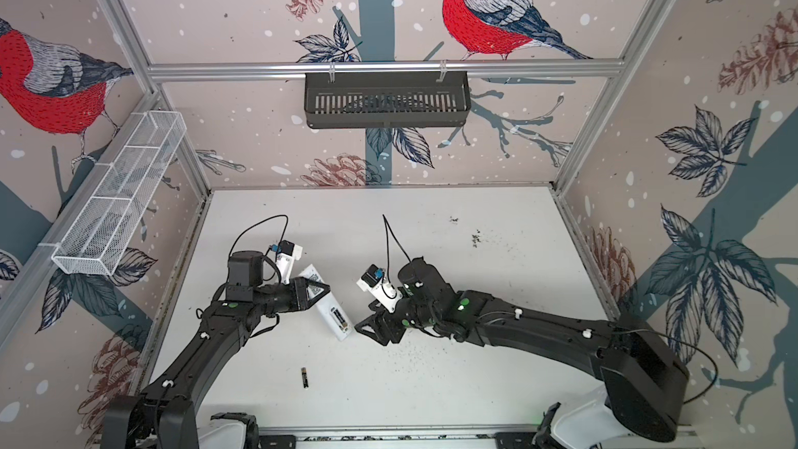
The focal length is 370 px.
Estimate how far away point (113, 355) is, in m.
0.849
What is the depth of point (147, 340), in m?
0.973
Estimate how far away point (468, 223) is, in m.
1.144
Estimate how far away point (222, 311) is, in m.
0.626
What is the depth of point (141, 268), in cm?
96.8
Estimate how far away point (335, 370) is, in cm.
86.5
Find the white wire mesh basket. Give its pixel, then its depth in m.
(96, 244), 0.720 m
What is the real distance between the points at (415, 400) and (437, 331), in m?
0.305
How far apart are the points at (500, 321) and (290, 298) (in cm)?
40.1
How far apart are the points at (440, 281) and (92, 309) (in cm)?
72.8
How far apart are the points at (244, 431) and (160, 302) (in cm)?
55.1
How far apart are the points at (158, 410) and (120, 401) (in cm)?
4.3
